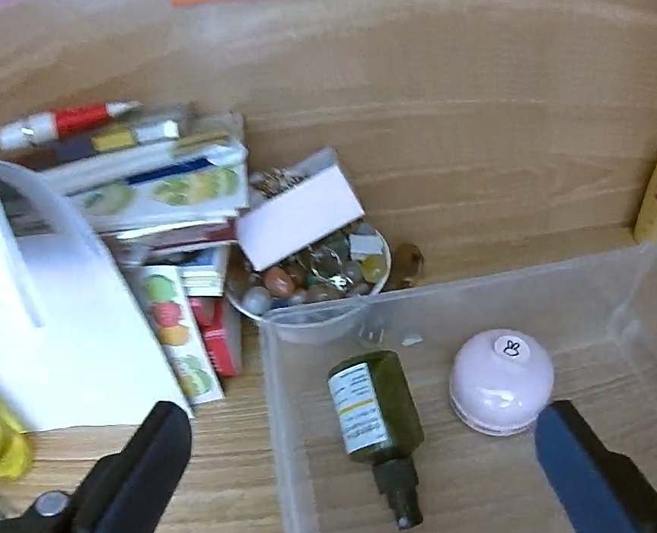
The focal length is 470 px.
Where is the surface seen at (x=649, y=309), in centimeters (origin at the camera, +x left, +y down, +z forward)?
(-22.2, 2.9, 27.0)

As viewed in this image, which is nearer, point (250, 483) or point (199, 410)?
point (250, 483)

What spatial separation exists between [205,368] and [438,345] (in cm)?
14.4

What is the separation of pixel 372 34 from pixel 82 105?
7.58 inches

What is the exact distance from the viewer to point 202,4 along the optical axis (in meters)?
0.240

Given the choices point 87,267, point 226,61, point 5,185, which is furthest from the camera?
point 226,61

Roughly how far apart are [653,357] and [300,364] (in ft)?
0.809

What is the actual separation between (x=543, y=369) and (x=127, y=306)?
0.226 m

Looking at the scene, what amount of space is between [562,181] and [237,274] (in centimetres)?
27.4

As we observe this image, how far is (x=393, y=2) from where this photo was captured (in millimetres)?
253

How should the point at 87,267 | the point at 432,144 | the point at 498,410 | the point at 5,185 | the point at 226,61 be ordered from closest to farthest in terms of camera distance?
the point at 5,185
the point at 87,267
the point at 498,410
the point at 226,61
the point at 432,144

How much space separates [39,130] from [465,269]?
0.330m

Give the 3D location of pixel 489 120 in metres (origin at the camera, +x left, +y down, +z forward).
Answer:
(-0.116, -0.107, 0.315)

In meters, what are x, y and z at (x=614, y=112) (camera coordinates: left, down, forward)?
(-0.231, -0.129, 0.316)

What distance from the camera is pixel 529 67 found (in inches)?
11.37

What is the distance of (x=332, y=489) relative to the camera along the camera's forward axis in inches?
9.52

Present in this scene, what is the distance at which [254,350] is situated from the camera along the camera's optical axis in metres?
0.319

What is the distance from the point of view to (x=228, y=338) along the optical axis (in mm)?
270

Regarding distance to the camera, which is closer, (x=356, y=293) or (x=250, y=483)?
(x=250, y=483)

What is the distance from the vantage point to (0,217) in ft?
0.385

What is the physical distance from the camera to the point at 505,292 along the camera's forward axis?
0.256m

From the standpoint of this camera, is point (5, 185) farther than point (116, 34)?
No

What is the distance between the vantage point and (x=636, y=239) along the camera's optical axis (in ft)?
1.230
